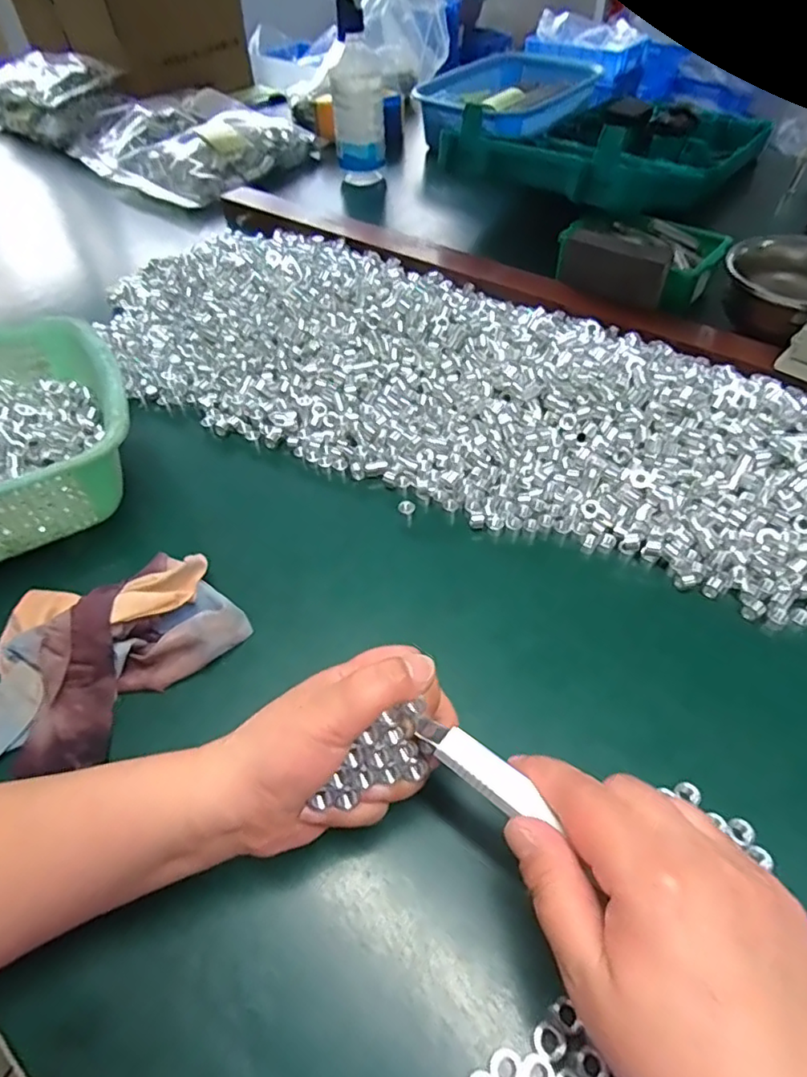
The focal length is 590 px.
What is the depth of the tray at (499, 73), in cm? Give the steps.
Opposite edges: (412, 97), (600, 71)
Actual size ~ 29.9 cm
Size in pixels = sqrt((600 - 412)**2 + (97 - 71)**2) = 190 px
Distance = focal length * actual size / size in pixels = 590 * 29.9 / 190 = 92.8 cm
